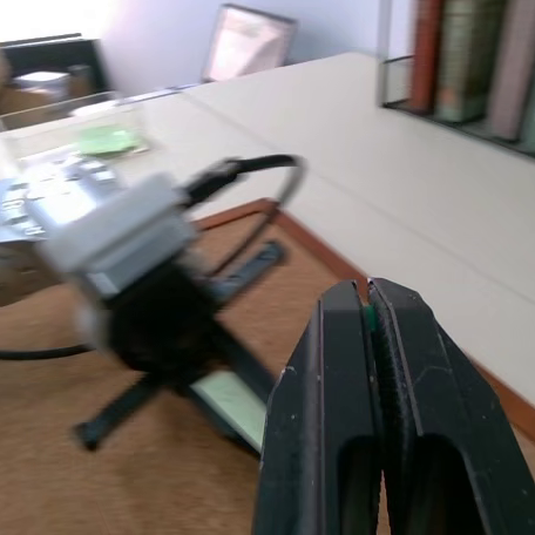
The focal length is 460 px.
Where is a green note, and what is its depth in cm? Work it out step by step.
Position in the image: (221, 388)
Edge pixels: (224, 419), (251, 392)
Size in pixels = √((251 - 224)² + (419 - 392)²) = 38 px
Physical size ≈ 1.5 cm
Distance from the camera = focal length × physical size / size in pixels = 460 × 1.5 / 38 = 18.2 cm
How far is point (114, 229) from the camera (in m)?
0.135
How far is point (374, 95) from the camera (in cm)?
66.5
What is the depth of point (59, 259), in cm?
13.1
